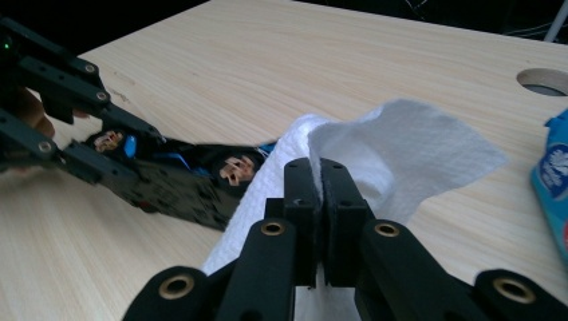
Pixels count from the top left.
What distance separates the point at (352, 268) from the camera?
a) 141 mm
b) 268 mm
c) 508 mm
d) 75 mm
d)
Camera-to-point at (316, 63) range?
a) 515 mm
b) 771 mm
c) 344 mm
c)
The point at (85, 75) is how far from the point at (352, 268)?
a) 34 mm
b) 112 mm
c) 61 mm
d) 203 mm
d)
Between the point at (432, 78) and the point at (508, 64), what's the distance?
a) 220 mm
b) 48 mm
c) 80 mm
d) 133 mm
c)
